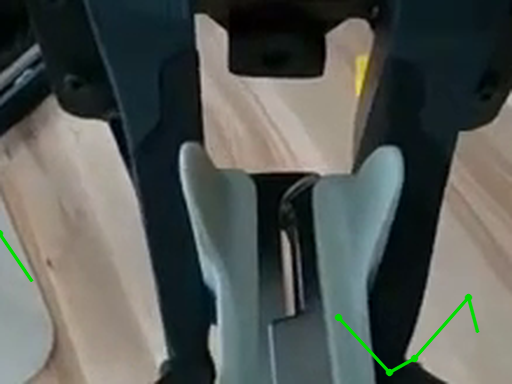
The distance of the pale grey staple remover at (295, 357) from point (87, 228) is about 38 centimetres.
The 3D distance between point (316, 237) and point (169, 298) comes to 2 centimetres.
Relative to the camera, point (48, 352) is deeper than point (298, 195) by 31 centimetres.
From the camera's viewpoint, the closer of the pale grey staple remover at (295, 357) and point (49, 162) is the pale grey staple remover at (295, 357).
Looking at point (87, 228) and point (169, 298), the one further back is point (87, 228).
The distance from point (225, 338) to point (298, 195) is 3 centimetres.
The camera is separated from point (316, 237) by 11 centimetres.
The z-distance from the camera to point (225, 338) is 10 centimetres.
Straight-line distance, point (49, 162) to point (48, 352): 14 centimetres.
